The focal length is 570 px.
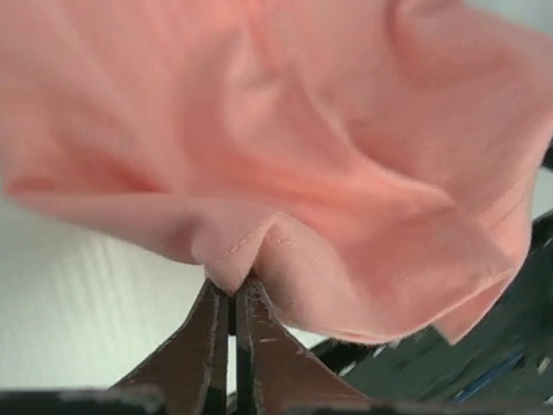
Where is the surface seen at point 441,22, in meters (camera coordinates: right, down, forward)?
(0.064, -0.072, 0.228)

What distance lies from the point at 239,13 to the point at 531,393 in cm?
30.4

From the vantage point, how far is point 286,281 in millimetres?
148

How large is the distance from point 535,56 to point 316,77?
0.076 metres

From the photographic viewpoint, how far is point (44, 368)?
17.7cm

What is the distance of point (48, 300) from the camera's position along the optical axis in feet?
0.572

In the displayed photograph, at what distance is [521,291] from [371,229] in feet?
0.618

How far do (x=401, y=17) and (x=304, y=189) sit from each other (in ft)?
0.289

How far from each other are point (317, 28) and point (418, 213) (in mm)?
81

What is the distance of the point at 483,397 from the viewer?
33.2 centimetres

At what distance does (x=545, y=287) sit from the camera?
35.8 centimetres

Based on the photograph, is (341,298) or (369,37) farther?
(369,37)

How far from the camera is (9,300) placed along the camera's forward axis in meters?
0.167

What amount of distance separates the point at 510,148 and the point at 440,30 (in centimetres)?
6.1

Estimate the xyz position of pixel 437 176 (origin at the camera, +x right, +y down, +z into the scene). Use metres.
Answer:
(0.055, -0.010, 0.199)

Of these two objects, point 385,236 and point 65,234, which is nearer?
point 65,234

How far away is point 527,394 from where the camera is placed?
1.185 feet

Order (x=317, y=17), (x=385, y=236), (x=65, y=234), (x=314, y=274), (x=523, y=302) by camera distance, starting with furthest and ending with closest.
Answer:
(x=523, y=302), (x=317, y=17), (x=385, y=236), (x=65, y=234), (x=314, y=274)

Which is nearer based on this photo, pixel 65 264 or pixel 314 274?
pixel 314 274

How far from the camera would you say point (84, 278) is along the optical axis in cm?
18.0

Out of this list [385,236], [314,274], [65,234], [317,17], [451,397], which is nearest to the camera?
[314,274]

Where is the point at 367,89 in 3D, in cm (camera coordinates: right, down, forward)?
(3.5, -4.6, 22.5)

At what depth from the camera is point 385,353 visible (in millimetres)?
278
